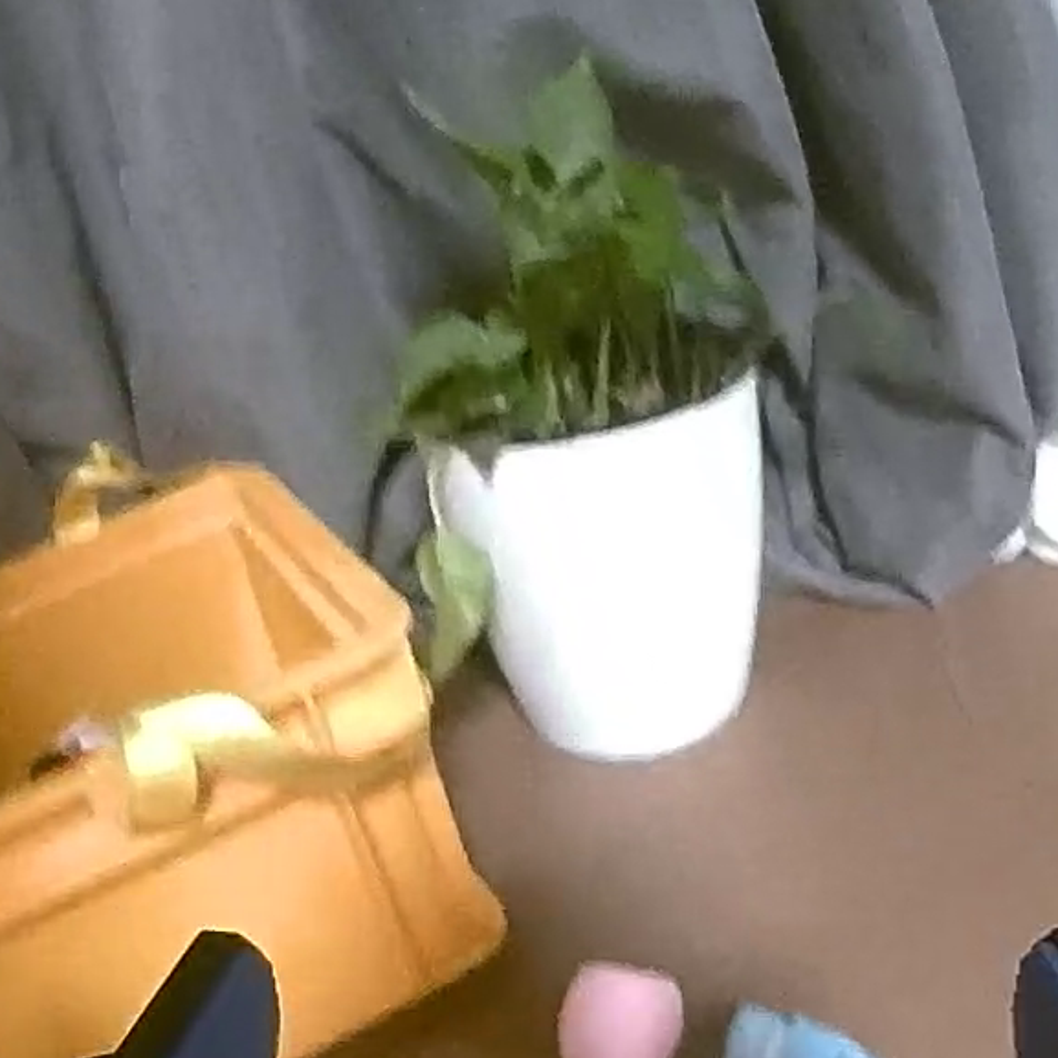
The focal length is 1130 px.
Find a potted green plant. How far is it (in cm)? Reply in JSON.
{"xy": [580, 417], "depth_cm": 40.6}
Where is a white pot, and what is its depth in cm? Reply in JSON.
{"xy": [620, 540], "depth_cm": 41.3}
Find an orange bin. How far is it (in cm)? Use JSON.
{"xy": [19, 921], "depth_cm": 28.1}
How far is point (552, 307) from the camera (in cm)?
40.3
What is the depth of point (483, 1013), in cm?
37.1
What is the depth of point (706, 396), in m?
0.429
